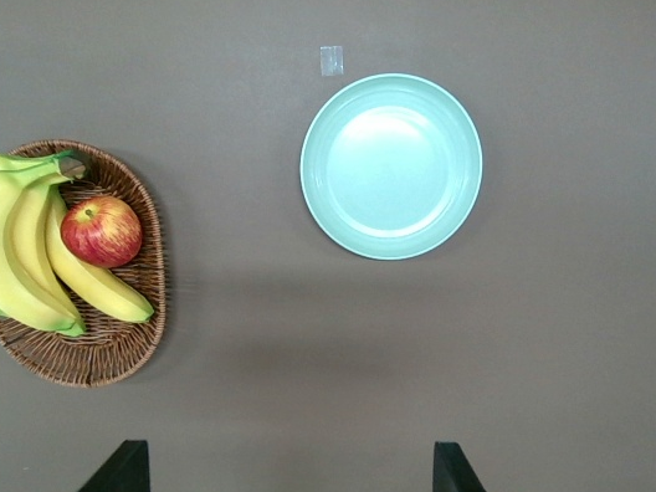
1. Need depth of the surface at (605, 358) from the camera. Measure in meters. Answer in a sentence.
Along the camera's viewing axis, the surface at (605, 358) is 0.589 m out.
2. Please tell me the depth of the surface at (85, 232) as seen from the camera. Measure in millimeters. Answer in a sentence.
In camera coordinates, the surface at (85, 232) has a depth of 484 mm.
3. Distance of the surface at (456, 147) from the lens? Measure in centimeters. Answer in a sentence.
The surface at (456, 147) lies at roughly 53.7 cm from the camera.
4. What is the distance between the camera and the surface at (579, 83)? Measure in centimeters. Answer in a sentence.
The camera sees the surface at (579, 83) at a depth of 54.1 cm.
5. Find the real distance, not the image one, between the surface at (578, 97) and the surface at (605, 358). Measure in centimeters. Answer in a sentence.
The surface at (578, 97) and the surface at (605, 358) sit about 31.5 cm from each other.
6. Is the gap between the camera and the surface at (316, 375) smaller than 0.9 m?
yep
